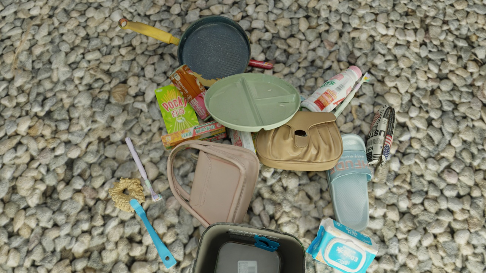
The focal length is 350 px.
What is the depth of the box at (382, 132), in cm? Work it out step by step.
Edges: (387, 105), (374, 164)
Actual size parallel to the image plane ≈ 15.3 cm
Apparent size = √((387 − 374)² + (164 − 105)²) = 60 px
Distance from the camera = focal length × actual size ÷ apparent size = 350 × 15.3 ÷ 60 = 89.2 cm
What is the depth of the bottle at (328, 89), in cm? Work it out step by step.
Edges: (310, 110), (360, 69)
Actual size parallel to the image plane ≈ 17.3 cm
Apparent size = √((360 − 310)² + (110 − 69)²) = 65 px
Distance from the camera = focal length × actual size ÷ apparent size = 350 × 17.3 ÷ 65 = 93.2 cm
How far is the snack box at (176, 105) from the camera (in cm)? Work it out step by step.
Edges: (169, 84), (183, 129)
Actual size parallel to the image plane ≈ 12.5 cm
Apparent size = √((183 − 169)² + (129 − 84)²) = 47 px
Distance from the camera = focal length × actual size ÷ apparent size = 350 × 12.5 ÷ 47 = 93.1 cm
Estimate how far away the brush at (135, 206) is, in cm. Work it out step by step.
Edges: (122, 178), (168, 268)
Actual size parallel to the image plane ≈ 24.0 cm
Apparent size = √((168 − 122)² + (268 − 178)²) = 101 px
Distance from the camera = focal length × actual size ÷ apparent size = 350 × 24.0 ÷ 101 = 83.2 cm
